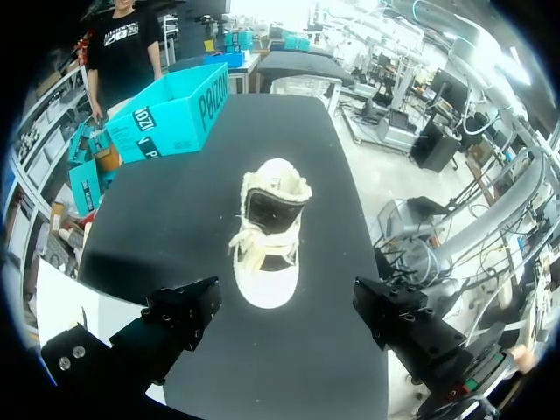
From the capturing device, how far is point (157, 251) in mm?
273

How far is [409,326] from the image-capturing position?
0.156 feet

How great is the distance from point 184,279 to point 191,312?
229 mm

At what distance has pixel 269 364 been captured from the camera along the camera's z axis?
0.20m

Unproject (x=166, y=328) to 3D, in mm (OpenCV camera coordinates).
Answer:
(-43, 45, 50)

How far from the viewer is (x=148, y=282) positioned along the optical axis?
24.3 centimetres

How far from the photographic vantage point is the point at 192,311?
0.07 m

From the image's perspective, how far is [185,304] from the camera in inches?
2.52

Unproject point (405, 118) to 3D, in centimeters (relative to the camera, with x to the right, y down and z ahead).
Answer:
(175.8, -128.9, 189.8)

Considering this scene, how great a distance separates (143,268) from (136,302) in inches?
2.57

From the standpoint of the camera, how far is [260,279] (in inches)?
7.64

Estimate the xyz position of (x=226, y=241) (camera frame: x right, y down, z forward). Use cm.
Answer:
(-8.7, 5.1, 29.4)

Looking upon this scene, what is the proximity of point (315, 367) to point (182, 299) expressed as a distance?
0.822 feet

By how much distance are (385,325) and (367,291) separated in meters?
0.02

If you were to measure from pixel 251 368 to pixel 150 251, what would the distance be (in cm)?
25.9

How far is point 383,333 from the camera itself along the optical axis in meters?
0.06

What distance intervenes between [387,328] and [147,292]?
1.086ft

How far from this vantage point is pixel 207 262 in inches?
10.76
